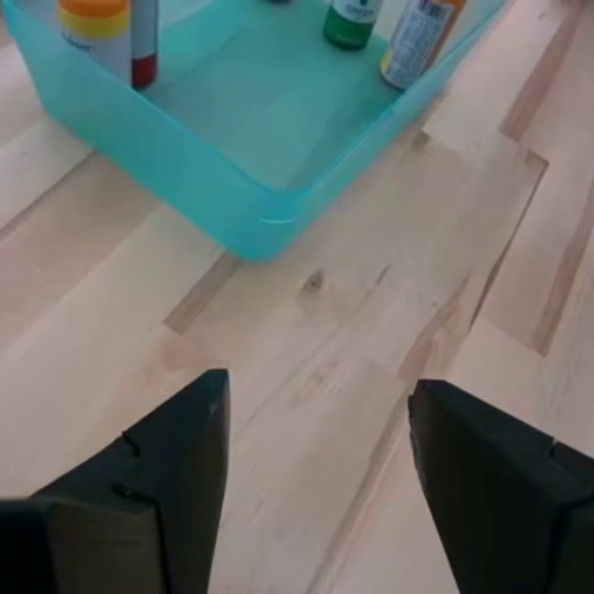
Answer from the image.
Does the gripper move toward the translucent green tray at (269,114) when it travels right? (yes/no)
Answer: no
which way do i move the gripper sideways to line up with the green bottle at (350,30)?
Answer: right
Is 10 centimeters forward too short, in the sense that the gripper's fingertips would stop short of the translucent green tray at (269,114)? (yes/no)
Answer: yes
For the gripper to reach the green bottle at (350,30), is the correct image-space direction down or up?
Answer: up
